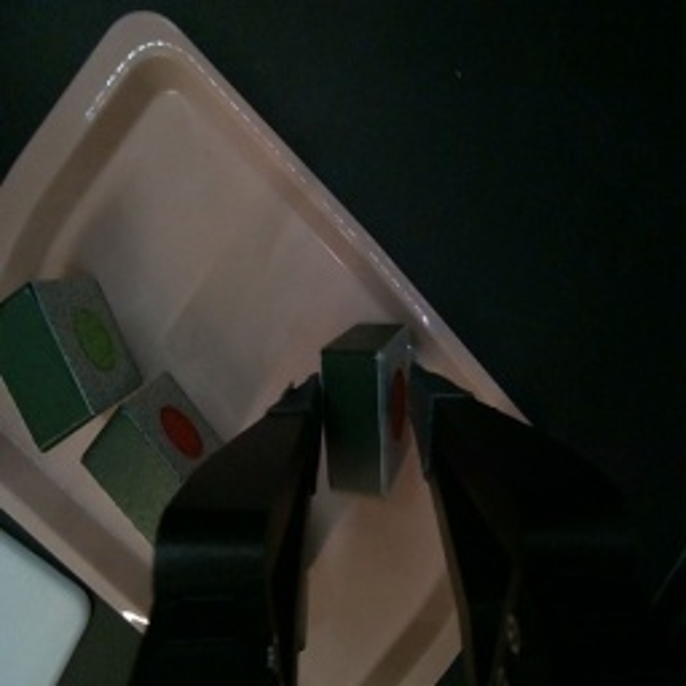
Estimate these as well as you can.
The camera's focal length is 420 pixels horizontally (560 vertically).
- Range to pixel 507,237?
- Roughly 17.0 centimeters
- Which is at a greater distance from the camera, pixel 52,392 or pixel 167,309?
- Pixel 167,309
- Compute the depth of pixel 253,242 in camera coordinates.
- Roughly 16.1 centimeters
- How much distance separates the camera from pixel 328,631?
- Roughly 18.1 centimeters
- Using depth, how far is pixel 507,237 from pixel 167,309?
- Roughly 13.7 centimeters
